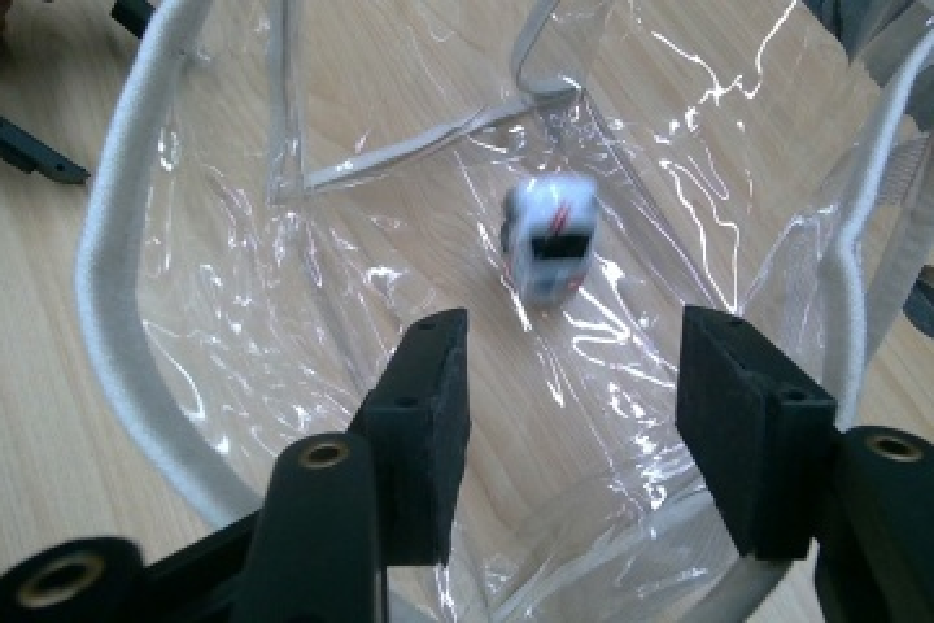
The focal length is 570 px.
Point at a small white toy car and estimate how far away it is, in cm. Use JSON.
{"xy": [551, 206], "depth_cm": 25.8}
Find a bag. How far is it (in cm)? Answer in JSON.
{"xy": [333, 131], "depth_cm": 32.7}
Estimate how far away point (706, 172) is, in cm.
34.4
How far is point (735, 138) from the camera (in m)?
0.357
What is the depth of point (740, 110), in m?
0.366
